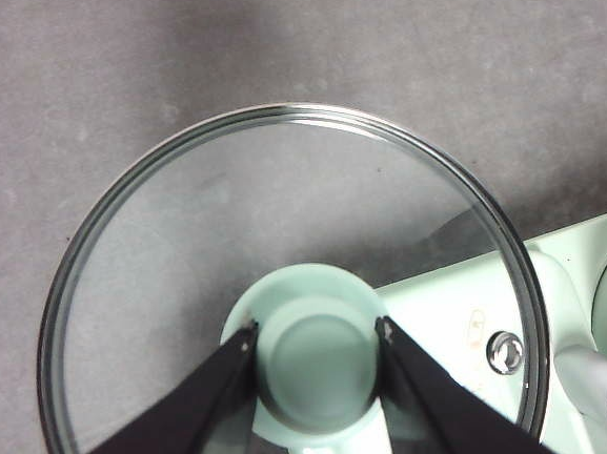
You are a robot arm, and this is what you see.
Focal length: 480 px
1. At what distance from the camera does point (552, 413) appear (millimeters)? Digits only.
267
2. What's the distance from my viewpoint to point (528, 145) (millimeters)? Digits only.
385
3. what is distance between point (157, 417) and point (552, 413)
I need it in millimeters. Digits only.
259
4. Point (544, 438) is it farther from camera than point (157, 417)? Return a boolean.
true
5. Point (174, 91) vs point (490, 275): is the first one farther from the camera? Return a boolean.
true
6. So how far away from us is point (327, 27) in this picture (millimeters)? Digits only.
386
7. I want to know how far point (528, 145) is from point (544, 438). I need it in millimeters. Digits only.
225
